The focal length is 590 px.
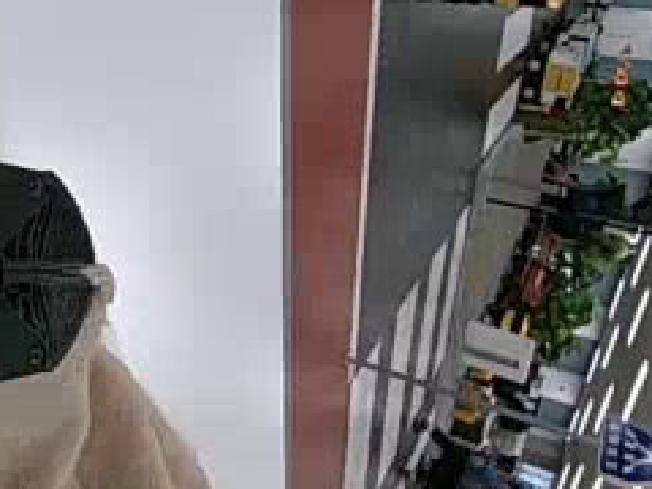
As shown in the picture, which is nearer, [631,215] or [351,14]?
[351,14]

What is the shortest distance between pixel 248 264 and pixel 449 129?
468.2 centimetres

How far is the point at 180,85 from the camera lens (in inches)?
18.56

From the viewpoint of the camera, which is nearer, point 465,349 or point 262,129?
point 262,129

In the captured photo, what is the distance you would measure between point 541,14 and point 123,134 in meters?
9.605

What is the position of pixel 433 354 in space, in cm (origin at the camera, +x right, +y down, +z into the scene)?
(123.4, 128.5, 687.1)

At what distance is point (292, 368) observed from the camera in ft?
9.906

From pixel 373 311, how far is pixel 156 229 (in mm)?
3780

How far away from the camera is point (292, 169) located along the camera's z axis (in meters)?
2.481

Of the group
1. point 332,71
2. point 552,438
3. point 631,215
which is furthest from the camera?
point 552,438

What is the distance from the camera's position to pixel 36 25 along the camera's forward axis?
13.45 inches

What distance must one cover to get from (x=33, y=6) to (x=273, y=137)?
0.311 meters

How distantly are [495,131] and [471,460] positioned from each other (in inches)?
205.85

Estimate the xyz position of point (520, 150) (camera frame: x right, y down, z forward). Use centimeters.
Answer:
(288.6, -139.2, 905.2)

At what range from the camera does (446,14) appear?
4.195 metres

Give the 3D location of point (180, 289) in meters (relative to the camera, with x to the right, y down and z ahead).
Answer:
(-0.135, 0.042, 0.537)

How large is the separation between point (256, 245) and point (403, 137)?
3393 mm

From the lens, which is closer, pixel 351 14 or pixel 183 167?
pixel 183 167

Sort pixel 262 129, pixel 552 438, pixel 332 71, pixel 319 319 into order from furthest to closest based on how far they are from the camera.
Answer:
1. pixel 552 438
2. pixel 319 319
3. pixel 332 71
4. pixel 262 129

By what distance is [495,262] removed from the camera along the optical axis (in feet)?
33.242

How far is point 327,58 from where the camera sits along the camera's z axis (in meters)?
2.576

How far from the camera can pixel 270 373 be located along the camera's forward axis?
0.764 metres

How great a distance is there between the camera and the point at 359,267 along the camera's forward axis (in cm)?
370.4
